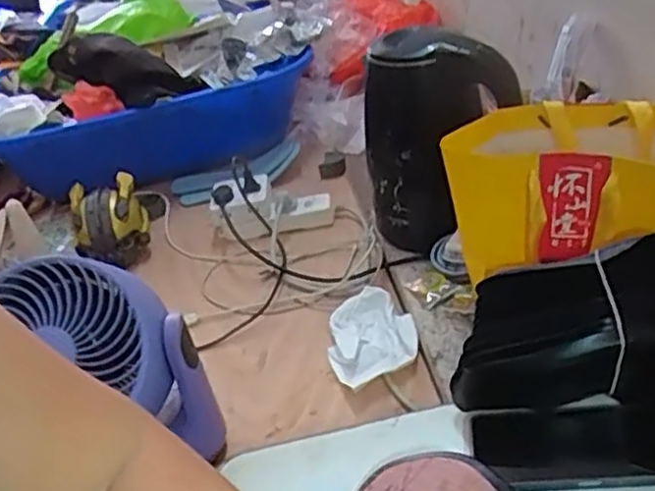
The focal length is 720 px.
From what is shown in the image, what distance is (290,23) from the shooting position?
1.197 metres

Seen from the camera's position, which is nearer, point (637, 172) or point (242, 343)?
point (637, 172)

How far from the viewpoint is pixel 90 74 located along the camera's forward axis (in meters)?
1.158

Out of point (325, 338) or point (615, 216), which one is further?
point (325, 338)

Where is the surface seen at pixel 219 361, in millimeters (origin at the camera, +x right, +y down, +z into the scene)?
(-128, 138, 868)

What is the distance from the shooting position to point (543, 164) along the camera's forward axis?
67.2cm

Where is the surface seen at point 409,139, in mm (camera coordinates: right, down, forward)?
(91, -117, 797)

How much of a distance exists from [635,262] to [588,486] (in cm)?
19.5

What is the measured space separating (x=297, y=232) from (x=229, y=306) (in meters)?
0.172

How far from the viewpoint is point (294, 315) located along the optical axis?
904 millimetres

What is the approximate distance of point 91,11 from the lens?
5.996 feet

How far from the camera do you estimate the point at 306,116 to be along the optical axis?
139.4 cm

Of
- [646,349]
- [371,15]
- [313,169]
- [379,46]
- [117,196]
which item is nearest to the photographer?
[646,349]

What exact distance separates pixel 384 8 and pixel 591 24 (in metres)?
0.696

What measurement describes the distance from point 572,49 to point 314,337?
1.526ft

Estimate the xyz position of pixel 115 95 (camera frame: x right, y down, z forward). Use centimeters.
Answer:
(-32.8, -23.2, 114.1)

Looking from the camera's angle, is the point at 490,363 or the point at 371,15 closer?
the point at 490,363

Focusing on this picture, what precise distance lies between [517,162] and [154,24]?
90.6 cm

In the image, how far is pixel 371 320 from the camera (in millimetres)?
841

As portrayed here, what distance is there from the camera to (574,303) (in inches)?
24.52

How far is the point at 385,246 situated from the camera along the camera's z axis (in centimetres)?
92.3

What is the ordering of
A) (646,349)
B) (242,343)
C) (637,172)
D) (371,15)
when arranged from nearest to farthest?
(646,349), (637,172), (242,343), (371,15)

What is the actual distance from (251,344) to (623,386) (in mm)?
432
